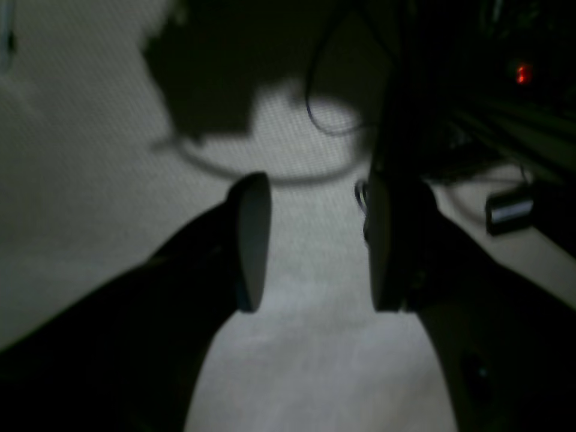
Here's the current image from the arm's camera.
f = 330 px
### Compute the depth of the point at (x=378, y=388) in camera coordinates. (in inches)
9.7in

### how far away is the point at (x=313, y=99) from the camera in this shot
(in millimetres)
156mm

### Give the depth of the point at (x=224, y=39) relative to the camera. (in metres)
0.147m

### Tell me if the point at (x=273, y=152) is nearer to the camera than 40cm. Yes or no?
yes

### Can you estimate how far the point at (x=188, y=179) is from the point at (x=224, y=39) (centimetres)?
7.0cm

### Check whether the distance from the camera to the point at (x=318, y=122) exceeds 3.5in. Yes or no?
yes

